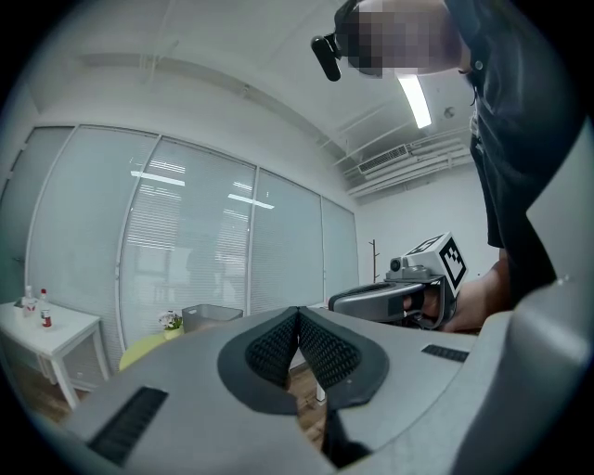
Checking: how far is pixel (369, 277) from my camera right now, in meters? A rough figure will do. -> 2.4
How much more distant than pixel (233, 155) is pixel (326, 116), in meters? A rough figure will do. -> 0.5
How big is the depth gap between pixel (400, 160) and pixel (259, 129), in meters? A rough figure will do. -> 0.4
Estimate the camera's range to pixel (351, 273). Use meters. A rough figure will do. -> 2.4
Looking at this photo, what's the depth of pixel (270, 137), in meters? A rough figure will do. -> 1.7
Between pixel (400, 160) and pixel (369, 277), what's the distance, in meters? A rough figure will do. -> 2.2
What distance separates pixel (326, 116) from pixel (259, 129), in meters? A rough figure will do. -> 1.1
